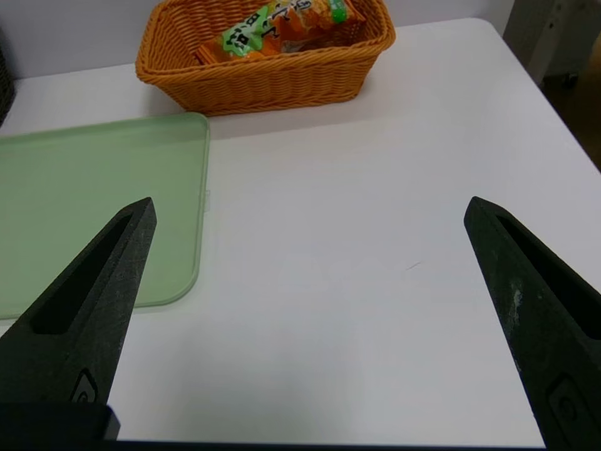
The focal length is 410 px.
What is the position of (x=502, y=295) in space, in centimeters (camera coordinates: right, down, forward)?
(4.8, 1.7, 10.0)

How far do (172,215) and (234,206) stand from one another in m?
0.07

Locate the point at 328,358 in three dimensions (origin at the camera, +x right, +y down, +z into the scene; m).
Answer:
(0.021, 0.105, 0.322)

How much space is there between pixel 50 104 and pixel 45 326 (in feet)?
2.00

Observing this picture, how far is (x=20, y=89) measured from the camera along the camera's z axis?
0.59 m

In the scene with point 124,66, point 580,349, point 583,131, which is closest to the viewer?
point 580,349

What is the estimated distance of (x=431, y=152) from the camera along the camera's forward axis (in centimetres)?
44.8

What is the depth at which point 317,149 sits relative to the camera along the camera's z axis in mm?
465

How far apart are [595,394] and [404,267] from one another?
300 millimetres

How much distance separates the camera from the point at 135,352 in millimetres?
334

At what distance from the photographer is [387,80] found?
531mm

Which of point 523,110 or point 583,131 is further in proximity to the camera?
point 583,131

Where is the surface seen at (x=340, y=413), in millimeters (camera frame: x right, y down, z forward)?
(29, 137, 297)

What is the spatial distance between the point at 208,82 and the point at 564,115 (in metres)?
1.54

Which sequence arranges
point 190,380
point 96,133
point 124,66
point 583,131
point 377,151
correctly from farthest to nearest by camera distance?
1. point 583,131
2. point 124,66
3. point 96,133
4. point 377,151
5. point 190,380

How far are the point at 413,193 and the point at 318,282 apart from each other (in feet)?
0.45

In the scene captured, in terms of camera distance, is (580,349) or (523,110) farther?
(523,110)

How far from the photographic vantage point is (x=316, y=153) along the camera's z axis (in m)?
0.46

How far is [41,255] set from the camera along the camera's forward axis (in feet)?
1.31

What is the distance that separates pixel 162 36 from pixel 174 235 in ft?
0.93

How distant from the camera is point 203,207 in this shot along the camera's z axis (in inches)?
16.50

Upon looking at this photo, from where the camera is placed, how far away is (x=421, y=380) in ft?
1.01

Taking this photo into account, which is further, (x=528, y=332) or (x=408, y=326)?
(x=408, y=326)
